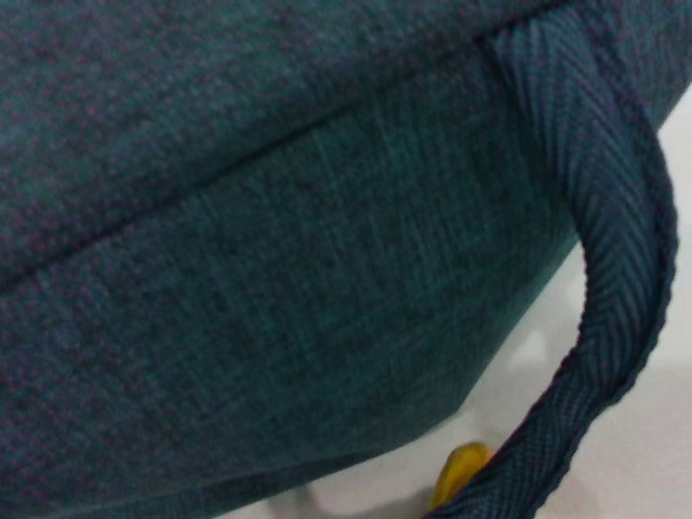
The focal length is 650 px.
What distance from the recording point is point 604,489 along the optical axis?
0.971 feet

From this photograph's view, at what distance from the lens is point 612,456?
0.979 ft

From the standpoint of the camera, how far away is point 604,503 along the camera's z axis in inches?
11.58

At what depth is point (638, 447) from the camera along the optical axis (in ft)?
0.98

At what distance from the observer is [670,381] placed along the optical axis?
0.30 m

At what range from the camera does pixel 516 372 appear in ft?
1.09

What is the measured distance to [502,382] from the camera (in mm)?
333
